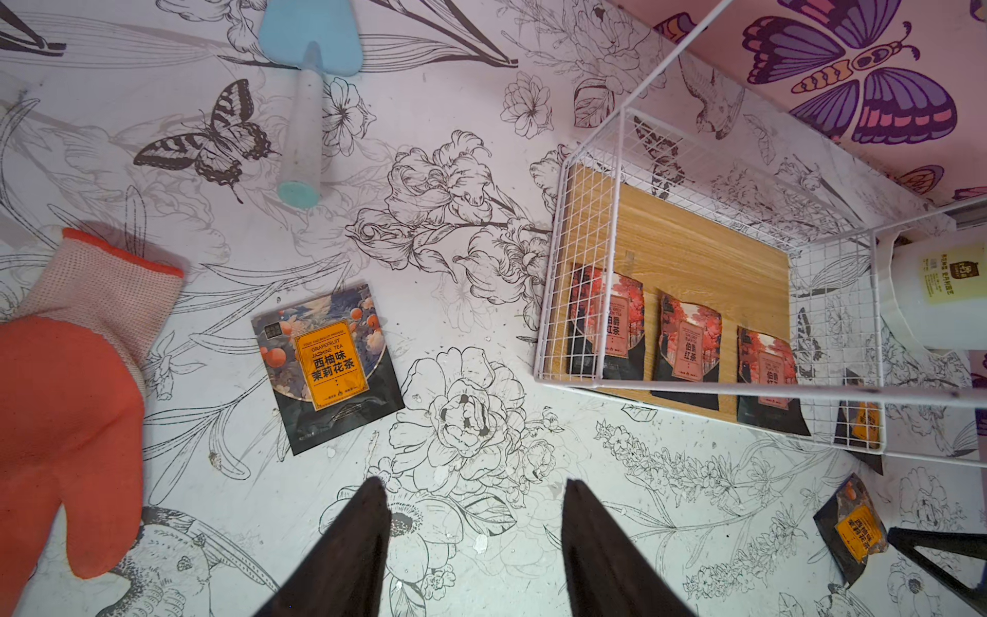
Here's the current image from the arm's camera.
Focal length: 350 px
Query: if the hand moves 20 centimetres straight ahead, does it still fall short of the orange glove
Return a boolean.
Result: false
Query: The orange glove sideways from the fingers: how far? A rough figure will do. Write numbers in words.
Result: left by twenty-three centimetres
